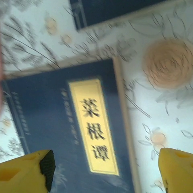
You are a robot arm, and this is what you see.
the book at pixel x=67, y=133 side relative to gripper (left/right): left
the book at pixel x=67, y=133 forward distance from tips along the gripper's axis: 5.6 cm
